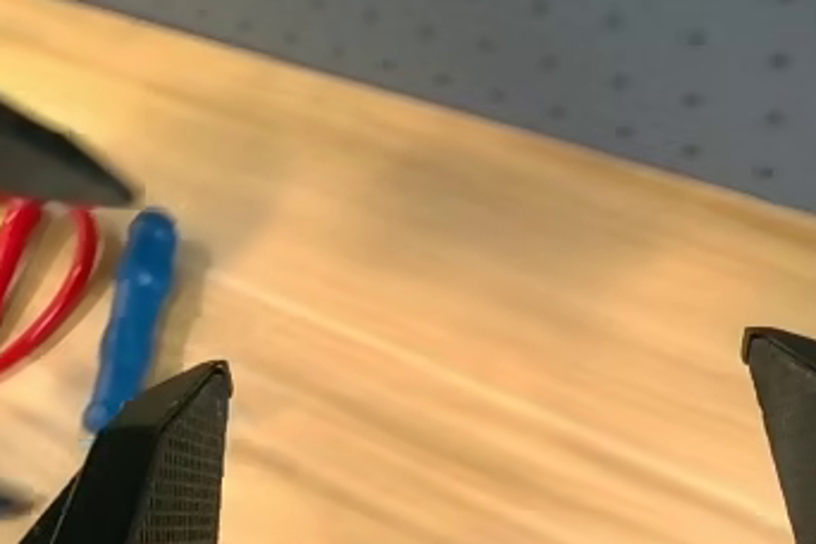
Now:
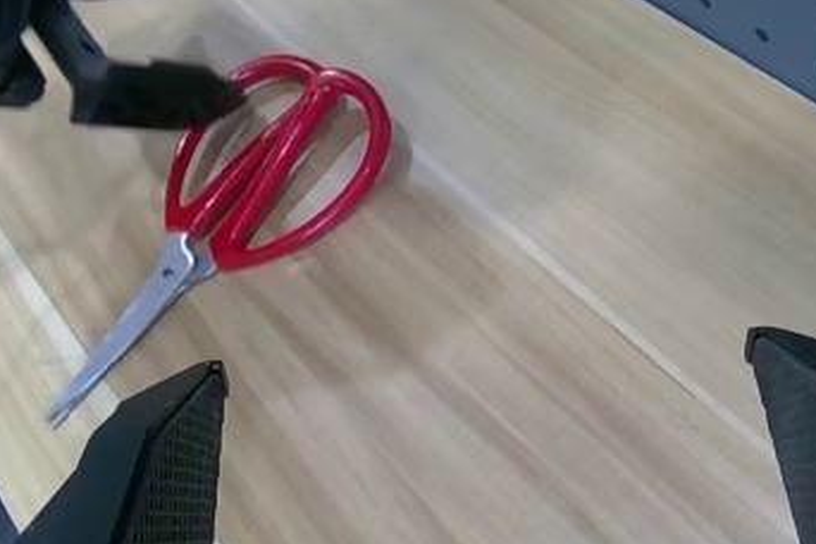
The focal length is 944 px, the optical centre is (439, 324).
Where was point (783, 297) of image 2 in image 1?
[462, 264]
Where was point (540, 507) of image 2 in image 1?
[305, 499]
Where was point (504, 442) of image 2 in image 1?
[261, 455]
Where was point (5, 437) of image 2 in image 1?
out of view
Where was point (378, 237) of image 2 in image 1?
[107, 318]
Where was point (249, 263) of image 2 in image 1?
out of view
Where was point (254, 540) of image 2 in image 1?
out of view
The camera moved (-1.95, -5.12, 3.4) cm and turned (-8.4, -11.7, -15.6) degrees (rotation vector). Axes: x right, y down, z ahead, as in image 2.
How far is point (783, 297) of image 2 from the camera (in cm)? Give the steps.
Same point in image 1: (462, 264)
Lens distortion: small
Without the rotation = (462, 264) rotated by (8.4, 11.7, 15.6) degrees = (695, 156)
Disparity in y = 156 - 297 = -141 px
Pixels from centre = 156 - 324 = -168 px
Depth = (focal length · move down - pixels from centre · move ahead) / disparity = (944 · (-5.12) - (-168) · 3.4) / (-141) = (-4833.28 - (-571.2)) / (-141) = -4262.08 / (-141) = 30.2 cm
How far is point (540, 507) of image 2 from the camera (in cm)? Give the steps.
Same point in image 1: (305, 499)
Lens distortion: small
Without the rotation = (305, 499) rotated by (8.4, 11.7, 15.6) degrees = (475, 343)
Disparity in y = 343 - 507 = -164 px
Pixels from centre = 343 - 324 = 19 px
Depth = (focal length · move down - pixels from centre · move ahead) / disparity = (944 · (-5.12) - 19 · 3.4) / (-164) = (-4833.28 - 64.6) / (-164) = -4897.88 / (-164) = 29.9 cm
